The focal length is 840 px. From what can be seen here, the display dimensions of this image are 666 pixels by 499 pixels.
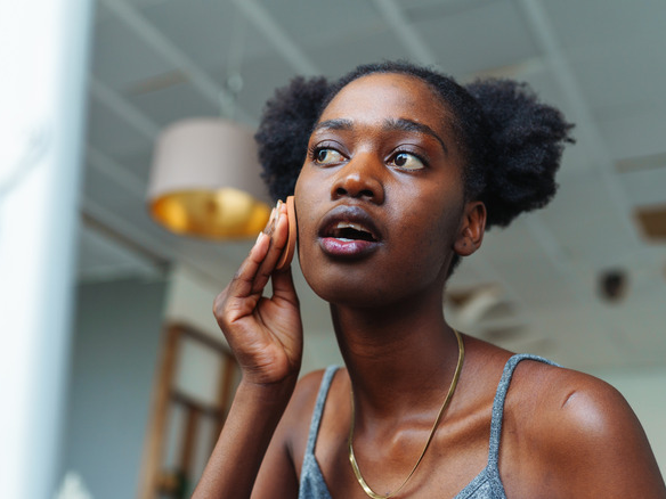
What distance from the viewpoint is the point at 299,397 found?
43.7 inches

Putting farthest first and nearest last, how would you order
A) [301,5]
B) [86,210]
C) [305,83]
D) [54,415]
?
[86,210] > [301,5] > [305,83] > [54,415]

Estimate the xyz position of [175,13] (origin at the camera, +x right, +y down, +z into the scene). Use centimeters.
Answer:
(-66, -100, 351)

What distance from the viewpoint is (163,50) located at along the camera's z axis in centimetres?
378

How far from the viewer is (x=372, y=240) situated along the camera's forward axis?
0.83m

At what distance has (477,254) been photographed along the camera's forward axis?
5530mm

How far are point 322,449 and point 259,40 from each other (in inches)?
115

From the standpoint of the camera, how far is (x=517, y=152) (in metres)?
1.02

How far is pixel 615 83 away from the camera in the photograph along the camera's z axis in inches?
148

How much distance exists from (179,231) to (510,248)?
8.20ft

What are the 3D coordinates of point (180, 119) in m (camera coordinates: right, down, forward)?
(-0.79, -0.68, 4.35)

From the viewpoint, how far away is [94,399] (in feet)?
21.6

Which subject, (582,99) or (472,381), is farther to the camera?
(582,99)

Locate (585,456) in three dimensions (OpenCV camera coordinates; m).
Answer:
(0.24, 0.19, 0.79)

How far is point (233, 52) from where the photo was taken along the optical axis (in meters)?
3.76

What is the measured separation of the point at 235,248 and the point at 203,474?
5.16m

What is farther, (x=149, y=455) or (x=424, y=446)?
(x=149, y=455)

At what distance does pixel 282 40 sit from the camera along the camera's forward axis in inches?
144

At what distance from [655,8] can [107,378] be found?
16.2ft

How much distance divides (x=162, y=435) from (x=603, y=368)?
4.25m

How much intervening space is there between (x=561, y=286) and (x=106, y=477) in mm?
3669

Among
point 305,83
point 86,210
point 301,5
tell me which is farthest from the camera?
point 86,210
